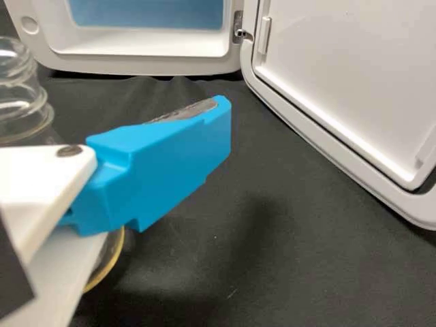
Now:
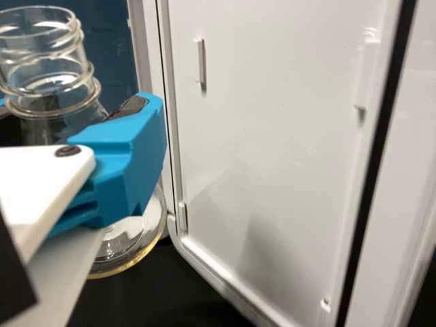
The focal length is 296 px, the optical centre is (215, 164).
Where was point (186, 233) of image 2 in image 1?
[263, 61]
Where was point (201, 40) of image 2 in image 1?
out of view
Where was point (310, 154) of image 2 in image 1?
out of view
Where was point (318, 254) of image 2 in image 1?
out of view
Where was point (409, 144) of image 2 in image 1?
out of view
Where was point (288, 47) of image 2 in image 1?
out of view
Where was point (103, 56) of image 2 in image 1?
out of view
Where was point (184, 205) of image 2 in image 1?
[269, 18]
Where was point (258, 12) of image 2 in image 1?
out of view
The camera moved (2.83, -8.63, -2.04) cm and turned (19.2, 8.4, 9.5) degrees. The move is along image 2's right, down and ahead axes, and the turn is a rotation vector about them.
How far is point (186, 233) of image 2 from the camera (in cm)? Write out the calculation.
Match in image 1: (263, 61)
Lens distortion: small
With the camera's turn undone = (263, 61) rotated by (-19.2, -8.4, -9.5) degrees = (209, 162)
Parallax in y = 162 − 233 = -71 px
Pixels from centre = 162 − 164 = -2 px
Depth = (focal length × move down − pixels from centre × move ahead) ÷ parallax = (296 × (-8.63) − (-2) × (-2.04)) ÷ (-71) = (-2554.48 − 4.08) ÷ (-71) = -2558.56 ÷ (-71) = 36.0 cm
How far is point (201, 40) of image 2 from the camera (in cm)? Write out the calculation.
Match in image 1: out of view, so can't triangulate
Depth by eye ≈ 24.3 cm
